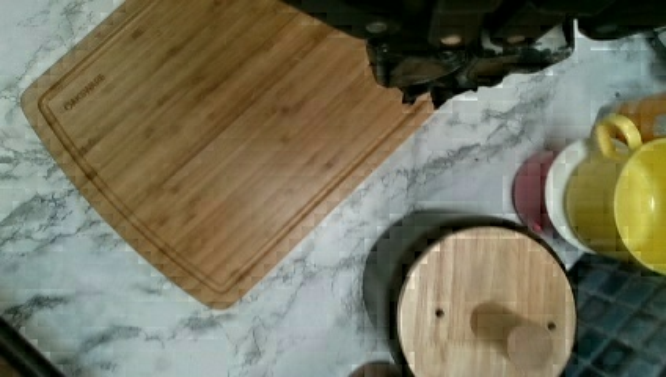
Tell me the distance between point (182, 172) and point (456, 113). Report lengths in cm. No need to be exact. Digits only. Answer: 30
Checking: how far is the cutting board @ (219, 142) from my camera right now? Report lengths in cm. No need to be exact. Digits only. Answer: 49
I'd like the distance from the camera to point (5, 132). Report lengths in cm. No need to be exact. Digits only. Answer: 49
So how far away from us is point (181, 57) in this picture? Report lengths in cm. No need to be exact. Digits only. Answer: 49
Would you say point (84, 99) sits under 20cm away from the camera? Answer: no
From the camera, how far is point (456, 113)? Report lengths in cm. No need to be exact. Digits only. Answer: 54
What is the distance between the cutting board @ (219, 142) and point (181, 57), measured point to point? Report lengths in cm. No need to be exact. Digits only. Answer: 9
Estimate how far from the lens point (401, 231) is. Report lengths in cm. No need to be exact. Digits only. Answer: 47
